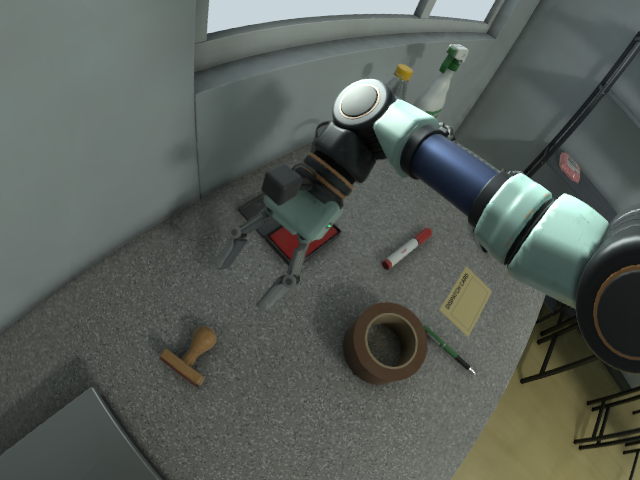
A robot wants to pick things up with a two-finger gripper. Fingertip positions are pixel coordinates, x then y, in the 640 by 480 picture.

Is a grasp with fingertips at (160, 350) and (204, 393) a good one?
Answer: Yes

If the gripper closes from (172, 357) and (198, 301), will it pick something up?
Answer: No

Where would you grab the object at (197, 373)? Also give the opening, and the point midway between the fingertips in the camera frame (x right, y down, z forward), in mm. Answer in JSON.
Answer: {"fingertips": [[178, 380], [204, 324]], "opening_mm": 88, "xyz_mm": [-171, 149, 384]}

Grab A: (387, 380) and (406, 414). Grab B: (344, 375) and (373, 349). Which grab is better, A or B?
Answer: B

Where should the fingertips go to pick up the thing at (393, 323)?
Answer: [[390, 360], [404, 385]]

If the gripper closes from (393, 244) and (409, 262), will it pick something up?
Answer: Yes

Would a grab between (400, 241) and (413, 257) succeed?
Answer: Yes

